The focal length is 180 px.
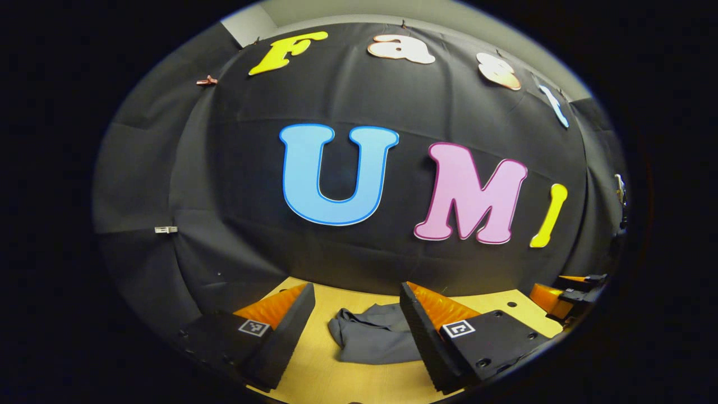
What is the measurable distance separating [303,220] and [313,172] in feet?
0.556

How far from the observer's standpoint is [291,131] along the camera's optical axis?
0.466 m

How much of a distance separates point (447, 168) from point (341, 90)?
15.16 inches

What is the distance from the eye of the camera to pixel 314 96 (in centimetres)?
43.0

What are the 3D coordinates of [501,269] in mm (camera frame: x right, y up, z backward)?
(534, -268, -473)

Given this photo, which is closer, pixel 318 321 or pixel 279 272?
pixel 318 321

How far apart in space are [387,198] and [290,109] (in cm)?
42.9

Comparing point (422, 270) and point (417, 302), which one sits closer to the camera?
point (417, 302)

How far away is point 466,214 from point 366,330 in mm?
475

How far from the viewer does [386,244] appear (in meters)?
0.517

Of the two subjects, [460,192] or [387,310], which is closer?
[460,192]

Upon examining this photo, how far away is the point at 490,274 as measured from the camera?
488mm

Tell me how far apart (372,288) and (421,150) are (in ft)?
1.803

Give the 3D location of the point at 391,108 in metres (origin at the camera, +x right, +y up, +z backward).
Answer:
(0.087, 0.298, -0.407)

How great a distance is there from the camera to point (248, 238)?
0.604 m

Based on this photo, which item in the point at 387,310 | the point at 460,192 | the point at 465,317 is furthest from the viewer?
the point at 387,310

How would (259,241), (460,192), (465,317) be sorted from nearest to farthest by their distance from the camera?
(465,317), (460,192), (259,241)

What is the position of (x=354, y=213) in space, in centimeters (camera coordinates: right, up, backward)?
(-1.3, -2.2, -49.5)

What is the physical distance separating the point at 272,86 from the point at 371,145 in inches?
17.31

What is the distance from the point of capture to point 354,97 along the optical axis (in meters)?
0.414

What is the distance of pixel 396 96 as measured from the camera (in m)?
0.394

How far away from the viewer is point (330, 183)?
1.600ft

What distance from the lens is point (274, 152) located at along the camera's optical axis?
1.626ft
